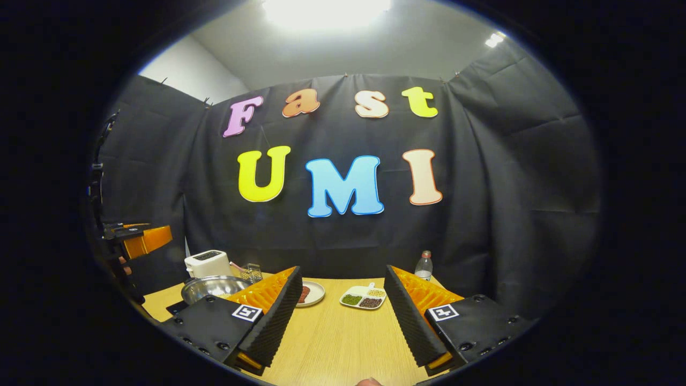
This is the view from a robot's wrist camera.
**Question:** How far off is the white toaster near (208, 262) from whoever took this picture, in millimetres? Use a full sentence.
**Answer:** The camera sees the white toaster near (208, 262) at a depth of 488 millimetres.

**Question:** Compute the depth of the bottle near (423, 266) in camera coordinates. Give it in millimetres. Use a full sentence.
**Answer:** Measured from the camera, the bottle near (423, 266) is 494 millimetres away.

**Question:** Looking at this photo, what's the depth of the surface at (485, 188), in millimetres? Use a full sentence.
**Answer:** Seen from the camera, the surface at (485, 188) lies at a depth of 701 millimetres.

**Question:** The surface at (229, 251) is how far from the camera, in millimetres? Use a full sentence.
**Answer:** In camera coordinates, the surface at (229, 251) has a depth of 786 millimetres.

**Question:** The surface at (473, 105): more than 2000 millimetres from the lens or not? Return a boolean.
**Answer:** False

